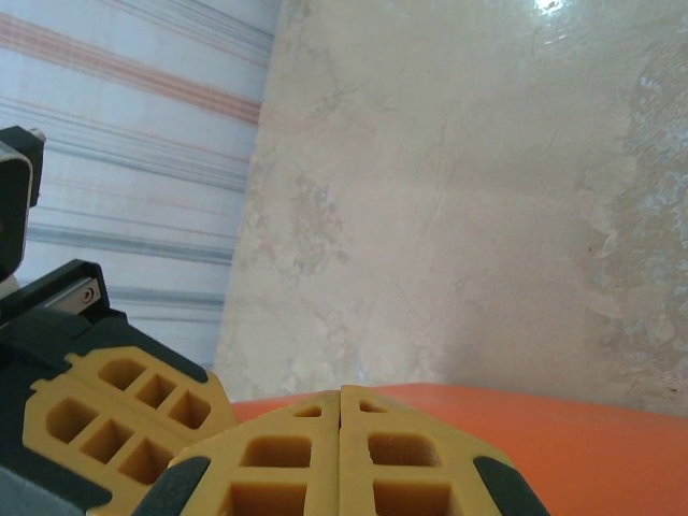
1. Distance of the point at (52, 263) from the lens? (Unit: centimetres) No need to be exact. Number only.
54
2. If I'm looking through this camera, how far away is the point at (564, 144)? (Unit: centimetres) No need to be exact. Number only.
23
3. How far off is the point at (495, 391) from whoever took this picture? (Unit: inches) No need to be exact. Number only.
9
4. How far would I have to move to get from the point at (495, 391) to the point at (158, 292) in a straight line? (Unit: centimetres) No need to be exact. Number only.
52
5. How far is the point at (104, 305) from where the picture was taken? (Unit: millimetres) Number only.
170
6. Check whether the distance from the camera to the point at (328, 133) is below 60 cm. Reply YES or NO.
YES
